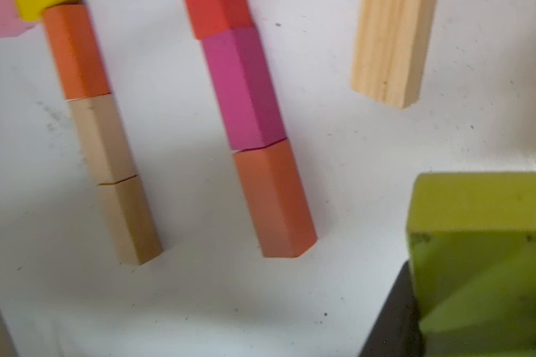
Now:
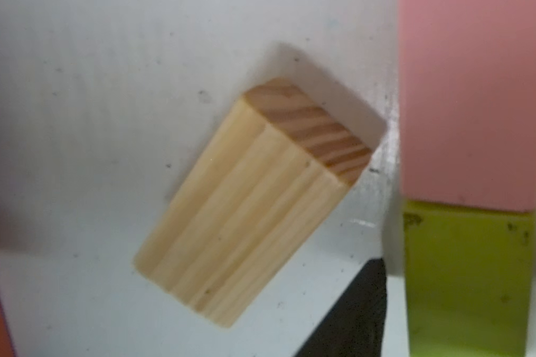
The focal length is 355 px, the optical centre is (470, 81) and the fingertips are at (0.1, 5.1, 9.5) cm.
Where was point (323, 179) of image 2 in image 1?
out of view
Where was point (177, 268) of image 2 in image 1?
[367, 74]
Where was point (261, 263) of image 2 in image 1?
[403, 44]
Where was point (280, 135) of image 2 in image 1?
out of view
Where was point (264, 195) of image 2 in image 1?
out of view
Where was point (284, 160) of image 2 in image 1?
out of view
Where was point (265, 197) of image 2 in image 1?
out of view
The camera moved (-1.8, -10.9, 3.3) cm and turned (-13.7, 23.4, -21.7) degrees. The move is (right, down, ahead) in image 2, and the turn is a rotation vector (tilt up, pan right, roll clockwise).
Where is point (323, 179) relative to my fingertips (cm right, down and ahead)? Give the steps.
Match in image 1: out of view, so can't triangulate
Depth by eye: about 8.0 cm
Right of the camera = (x - centre x) * depth / focal length = (323 - 470) * 8.0 / 355 = -3.3 cm
Down from the camera = (y - centre y) * depth / focal length = (179 - 81) * 8.0 / 355 = 2.2 cm
Offset = (right, down, depth) - fingertips = (-3.3, 2.2, 8.0) - (0.1, 5.1, 9.5) = (-3.4, -2.9, -1.5) cm
Between the fingers? no
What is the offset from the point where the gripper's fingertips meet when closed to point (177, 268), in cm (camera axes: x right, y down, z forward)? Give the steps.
Match in image 1: (367, 74)
Lens distortion: small
With the camera's turn undone = (367, 74) rotated by (13.7, -23.4, 21.7) degrees = (201, -108)
Disparity in y = -108 - 268 = -376 px
Pixels from centre = -108 - 81 = -189 px
Depth = (focal length * move down - pixels from centre * move ahead) / disparity = (355 * (-10.9) - (-189) * 3.3) / (-376) = (-3869.5 - (-623.7)) / (-376) = -3245.8 / (-376) = 8.6 cm
Right of the camera: about -7.2 cm
Down from the camera: about 4.2 cm
Offset = (right, down, depth) - fingertips = (-7.2, 4.2, 8.6) - (0.1, 5.1, 9.5) = (-7.3, -0.9, -0.9) cm
Between the fingers? no
